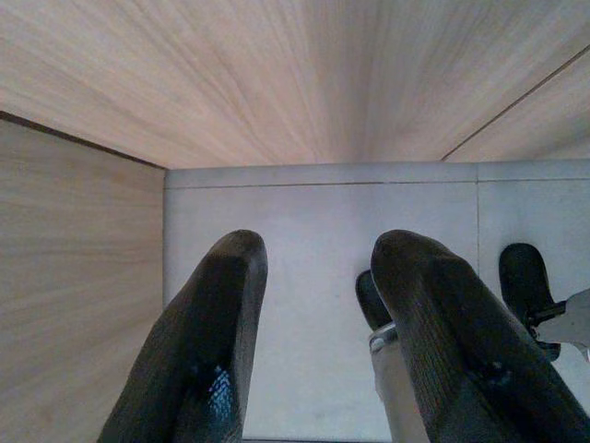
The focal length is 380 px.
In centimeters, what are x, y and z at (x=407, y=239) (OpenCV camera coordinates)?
(2.7, 0.5, 9.2)

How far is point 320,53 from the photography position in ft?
0.825

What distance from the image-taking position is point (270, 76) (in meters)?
0.286

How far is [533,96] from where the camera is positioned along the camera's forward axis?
1.077 ft

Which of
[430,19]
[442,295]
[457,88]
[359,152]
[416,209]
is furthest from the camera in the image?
[416,209]

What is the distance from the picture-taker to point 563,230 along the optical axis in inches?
25.73

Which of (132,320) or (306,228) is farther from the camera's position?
(306,228)

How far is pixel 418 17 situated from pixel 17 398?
0.512m

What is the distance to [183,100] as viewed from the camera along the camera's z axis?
338 mm

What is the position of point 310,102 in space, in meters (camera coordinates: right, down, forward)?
(0.011, -0.110, 0.351)

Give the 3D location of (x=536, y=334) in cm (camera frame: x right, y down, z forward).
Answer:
(38.5, 18.5, 59.7)

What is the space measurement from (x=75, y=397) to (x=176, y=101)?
1.332 feet

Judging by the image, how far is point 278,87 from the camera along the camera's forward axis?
1.018ft

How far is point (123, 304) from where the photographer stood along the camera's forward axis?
1.915 feet

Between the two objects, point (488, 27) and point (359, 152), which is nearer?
point (488, 27)

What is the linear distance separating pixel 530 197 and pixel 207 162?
22.51 inches

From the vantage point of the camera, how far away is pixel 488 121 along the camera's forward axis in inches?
16.25

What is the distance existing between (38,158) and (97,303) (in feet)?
0.700

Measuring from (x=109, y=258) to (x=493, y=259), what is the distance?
0.640m

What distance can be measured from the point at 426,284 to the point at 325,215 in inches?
24.52

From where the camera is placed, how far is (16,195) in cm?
39.0

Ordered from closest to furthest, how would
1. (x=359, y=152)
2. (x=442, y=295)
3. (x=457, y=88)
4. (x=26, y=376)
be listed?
(x=442, y=295), (x=457, y=88), (x=26, y=376), (x=359, y=152)
